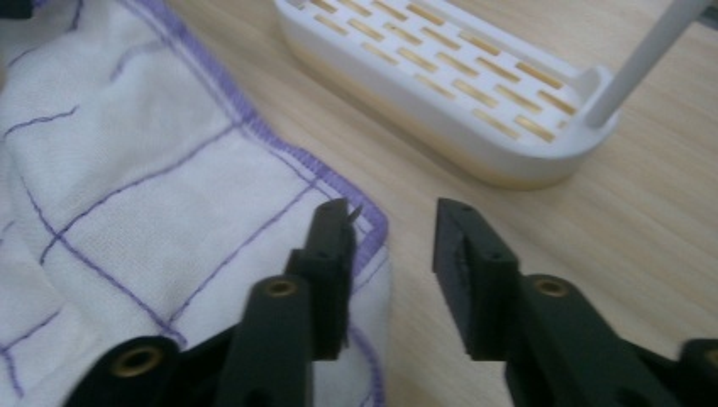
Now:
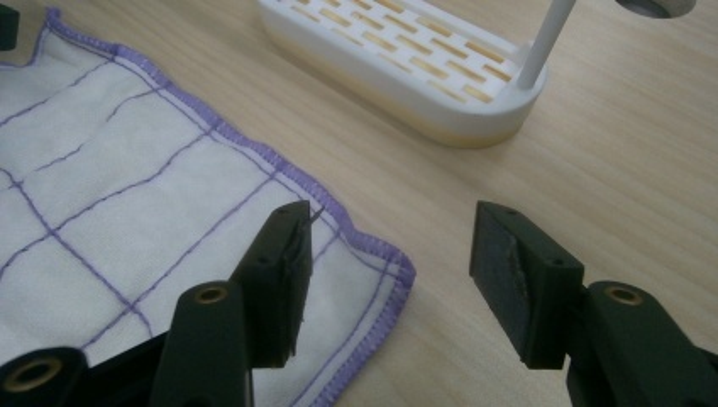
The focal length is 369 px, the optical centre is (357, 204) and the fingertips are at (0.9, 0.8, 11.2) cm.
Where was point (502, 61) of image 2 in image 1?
[560, 87]
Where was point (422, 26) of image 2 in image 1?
[465, 42]
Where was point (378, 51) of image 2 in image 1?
[415, 72]
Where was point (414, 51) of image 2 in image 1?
[456, 72]
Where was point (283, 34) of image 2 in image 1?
[306, 48]
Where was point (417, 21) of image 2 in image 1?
[459, 36]
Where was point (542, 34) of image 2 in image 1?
[628, 69]
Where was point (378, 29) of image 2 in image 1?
[415, 45]
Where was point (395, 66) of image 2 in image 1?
[435, 91]
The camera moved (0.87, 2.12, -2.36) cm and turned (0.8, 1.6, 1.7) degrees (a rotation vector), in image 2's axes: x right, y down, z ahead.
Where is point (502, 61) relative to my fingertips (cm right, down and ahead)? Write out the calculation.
Match in image 1: (560, 87)
Lens distortion: small
With the camera's turn undone = (560, 87) rotated by (-0.8, -1.6, -1.7) degrees = (543, 89)
Disparity in x = 543 - 502 = 41 px
Pixels from centre = 543 - 357 = 186 px
Depth = (focal length × move right - pixels from centre × move ahead) / disparity = (369 × 0.87 - 186 × (-2.36)) / 41 = (321.03 - (-438.96)) / 41 = 759.99 / 41 = 18.5 cm
Right of the camera = (x - centre x) × depth / focal length = (502 - 357) × 18.5 / 369 = 7.3 cm
Down from the camera = (y - centre y) × depth / focal length = (61 - 204) × 18.5 / 369 = -7.2 cm
From the fingertips = (right, down, depth) - fingertips = (7.3, -7.2, 18.5) - (0.9, 0.8, 11.2) = (6.4, -8.0, 7.3) cm
Would the fingertips close on that exact spot? no
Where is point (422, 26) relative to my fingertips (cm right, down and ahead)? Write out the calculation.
Match in image 1: (465, 42)
Lens distortion: small
With the camera's turn undone = (465, 42) rotated by (-0.8, -1.6, -1.7) degrees = (449, 46)
Disparity in x = 449 - 422 = 27 px
Pixels from centre = 449 - 357 = 92 px
Depth = (focal length × move right - pixels from centre × move ahead) / disparity = (369 × 0.87 - 92 × (-2.36)) / 27 = (321.03 - (-217.12)) / 27 = 538.15 / 27 = 19.9 cm
Right of the camera = (x - centre x) × depth / focal length = (422 - 357) × 19.9 / 369 = 3.5 cm
Down from the camera = (y - centre y) × depth / focal length = (26 - 204) × 19.9 / 369 = -9.6 cm
From the fingertips = (right, down, depth) - fingertips = (3.5, -9.6, 19.9) - (0.9, 0.8, 11.2) = (2.6, -10.4, 8.7) cm
Would the fingertips close on that exact spot? no
